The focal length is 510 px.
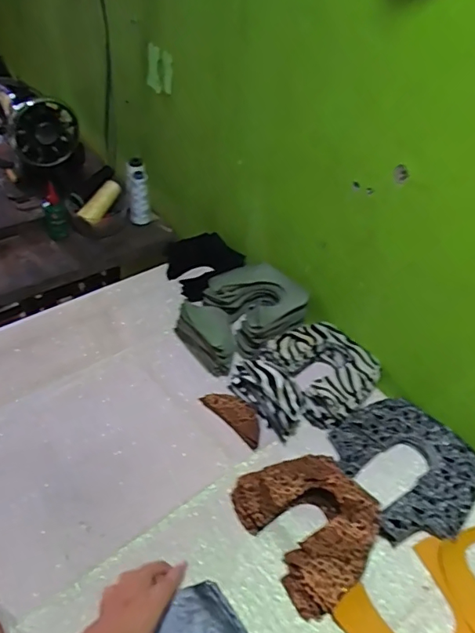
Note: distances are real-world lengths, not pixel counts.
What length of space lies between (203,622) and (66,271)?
68.5 centimetres

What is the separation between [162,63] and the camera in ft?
3.297

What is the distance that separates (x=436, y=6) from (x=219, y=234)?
569 mm

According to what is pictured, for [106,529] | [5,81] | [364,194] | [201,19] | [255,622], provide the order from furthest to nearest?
[5,81] > [201,19] > [364,194] > [106,529] > [255,622]

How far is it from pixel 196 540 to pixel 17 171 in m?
0.965

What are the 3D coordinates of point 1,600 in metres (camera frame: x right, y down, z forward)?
(-0.260, 0.313, 0.559)

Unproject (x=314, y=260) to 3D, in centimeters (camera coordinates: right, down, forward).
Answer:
(13.4, -9.8, 88.8)

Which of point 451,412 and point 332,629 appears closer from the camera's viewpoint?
point 332,629

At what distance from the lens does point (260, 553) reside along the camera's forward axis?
0.627 meters

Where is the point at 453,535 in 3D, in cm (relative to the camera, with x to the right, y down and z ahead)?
(26.8, 27.1, 63.8)

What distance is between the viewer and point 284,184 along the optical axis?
86.3 centimetres

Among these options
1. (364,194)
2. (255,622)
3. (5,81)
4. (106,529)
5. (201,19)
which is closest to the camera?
(255,622)

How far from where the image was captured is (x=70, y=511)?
65.6cm

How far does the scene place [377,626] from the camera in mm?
575

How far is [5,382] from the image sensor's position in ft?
2.567

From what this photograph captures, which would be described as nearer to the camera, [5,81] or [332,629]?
[332,629]

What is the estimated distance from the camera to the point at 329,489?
65.0 cm

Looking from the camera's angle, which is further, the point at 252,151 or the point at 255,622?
the point at 252,151

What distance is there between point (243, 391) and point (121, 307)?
0.279 metres

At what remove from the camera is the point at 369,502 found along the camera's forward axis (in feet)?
2.086

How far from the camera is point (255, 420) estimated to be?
0.758 metres

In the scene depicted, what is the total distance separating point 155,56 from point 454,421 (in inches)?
35.66

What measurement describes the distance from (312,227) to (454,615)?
0.576 metres
